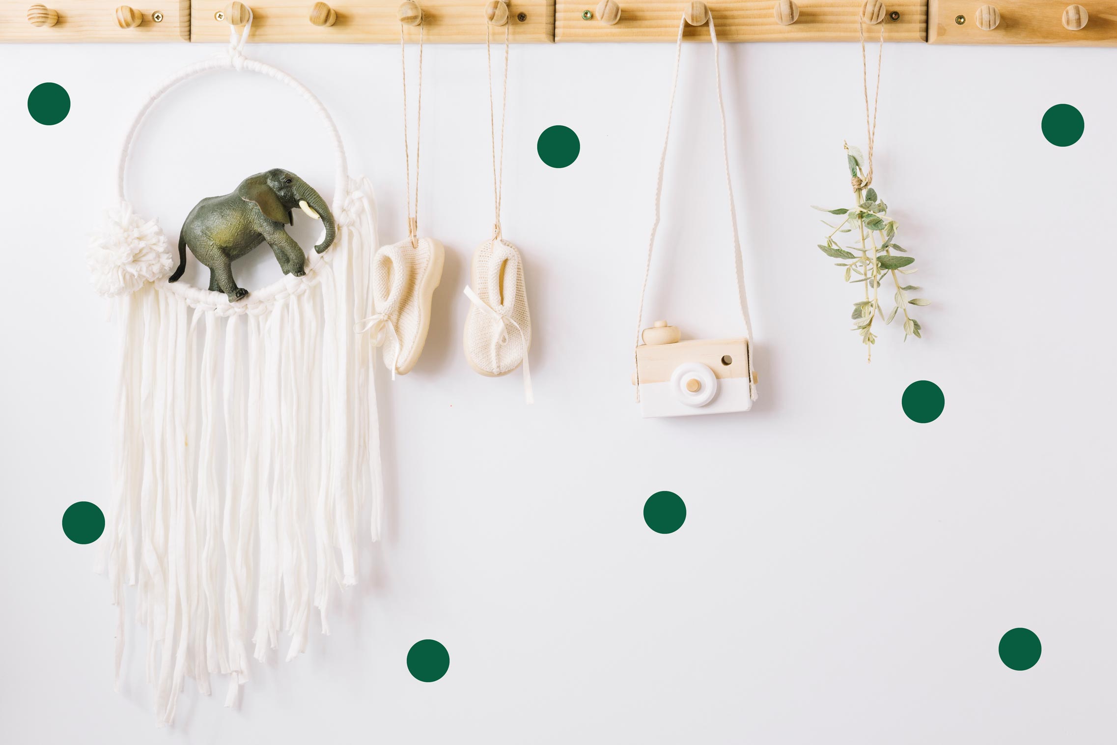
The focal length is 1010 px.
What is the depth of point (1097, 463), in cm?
83.5
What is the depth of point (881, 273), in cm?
81.3
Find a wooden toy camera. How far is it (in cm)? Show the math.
Position in the image: (691, 374)
Edges: (636, 366), (755, 381)
Size in pixels = √((755 - 636)² + (381 - 366)²) = 120 px
Physical size ≈ 9.7 cm
Depth = focal length · physical size / size in pixels = 1010 · 9.7 / 120 = 81.6 cm
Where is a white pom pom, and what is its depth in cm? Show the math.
Position in the image: (127, 252)
Edges: (102, 294), (148, 220)
Size in pixels = √((148 - 102)² + (294 - 220)²) = 87 px
Physical size ≈ 7.2 cm
Depth = focal length · physical size / size in pixels = 1010 · 7.2 / 87 = 83.6 cm
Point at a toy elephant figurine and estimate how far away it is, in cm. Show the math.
Position in the image: (250, 227)
Edges: (168, 278), (320, 195)
Size in pixels = √((320 - 168)² + (278 - 195)²) = 173 px
Physical size ≈ 14.2 cm
Depth = focal length · physical size / size in pixels = 1010 · 14.2 / 173 = 82.9 cm
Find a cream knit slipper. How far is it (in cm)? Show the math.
Position in the image: (498, 313)
Edges: (494, 239), (528, 402)
Size in pixels = √((528 - 494)² + (402 - 239)²) = 167 px
Physical size ≈ 13.7 cm
Depth = focal length · physical size / size in pixels = 1010 · 13.7 / 167 = 82.9 cm
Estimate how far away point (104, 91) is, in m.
0.88
